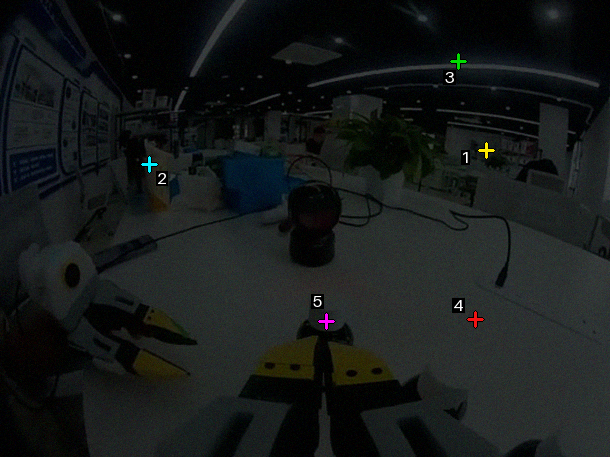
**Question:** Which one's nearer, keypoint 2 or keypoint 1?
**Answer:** keypoint 2

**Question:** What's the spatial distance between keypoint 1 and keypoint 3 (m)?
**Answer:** 2.272 m

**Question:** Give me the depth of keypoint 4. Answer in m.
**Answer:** 0.263 m

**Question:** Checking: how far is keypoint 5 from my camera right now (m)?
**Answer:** 0.172 m

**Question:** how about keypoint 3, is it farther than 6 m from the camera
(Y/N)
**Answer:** N

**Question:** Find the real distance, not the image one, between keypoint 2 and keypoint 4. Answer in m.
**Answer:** 0.801 m

